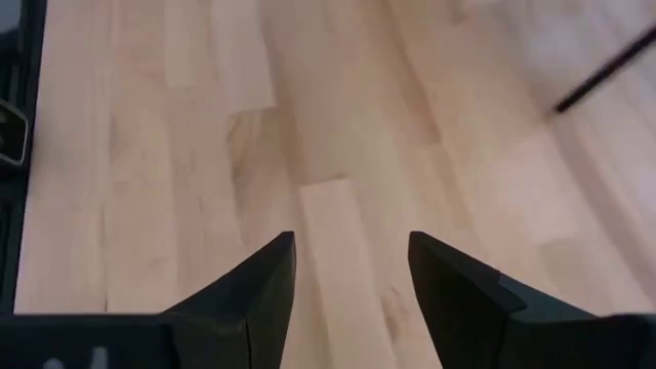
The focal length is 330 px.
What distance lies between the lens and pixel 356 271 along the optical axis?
0.24 m

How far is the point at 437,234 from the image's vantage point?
0.26 m

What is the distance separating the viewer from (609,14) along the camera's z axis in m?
0.39

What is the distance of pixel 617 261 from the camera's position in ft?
0.88

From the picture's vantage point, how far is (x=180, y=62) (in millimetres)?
307

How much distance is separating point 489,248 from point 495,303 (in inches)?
8.83

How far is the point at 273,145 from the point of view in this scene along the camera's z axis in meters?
0.28

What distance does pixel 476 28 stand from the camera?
1.180 ft

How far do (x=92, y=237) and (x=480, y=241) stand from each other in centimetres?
29.3

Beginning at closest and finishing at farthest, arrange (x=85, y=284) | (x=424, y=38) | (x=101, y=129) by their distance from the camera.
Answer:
(x=85, y=284), (x=101, y=129), (x=424, y=38)

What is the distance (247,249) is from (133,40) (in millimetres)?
234

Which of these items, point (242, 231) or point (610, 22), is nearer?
point (242, 231)

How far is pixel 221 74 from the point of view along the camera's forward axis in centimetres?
30.6

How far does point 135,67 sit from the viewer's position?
0.988 ft

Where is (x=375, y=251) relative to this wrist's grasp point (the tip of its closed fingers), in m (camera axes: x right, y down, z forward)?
(0.026, 0.031, 0.144)

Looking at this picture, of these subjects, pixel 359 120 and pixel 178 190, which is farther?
pixel 359 120

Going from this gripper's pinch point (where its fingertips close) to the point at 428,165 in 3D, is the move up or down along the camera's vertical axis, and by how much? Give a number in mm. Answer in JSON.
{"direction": "up", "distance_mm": 37}

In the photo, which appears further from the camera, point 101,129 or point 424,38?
point 424,38

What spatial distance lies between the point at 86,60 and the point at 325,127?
22.6 cm

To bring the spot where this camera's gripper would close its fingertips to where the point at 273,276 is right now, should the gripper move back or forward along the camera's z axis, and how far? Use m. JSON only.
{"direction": "back", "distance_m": 0.037}

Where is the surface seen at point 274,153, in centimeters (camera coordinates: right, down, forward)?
(-4.5, -2.8, 27.8)

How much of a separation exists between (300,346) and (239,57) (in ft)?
0.84

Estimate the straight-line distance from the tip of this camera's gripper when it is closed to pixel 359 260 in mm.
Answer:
145

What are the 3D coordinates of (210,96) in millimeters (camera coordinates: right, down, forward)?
(-104, -80, 295)

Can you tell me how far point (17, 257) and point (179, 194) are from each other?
0.368 feet

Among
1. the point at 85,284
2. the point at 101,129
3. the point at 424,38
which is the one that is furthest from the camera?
the point at 424,38

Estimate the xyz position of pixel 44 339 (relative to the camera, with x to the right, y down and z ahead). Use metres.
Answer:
(-0.029, 0.016, 0.034)
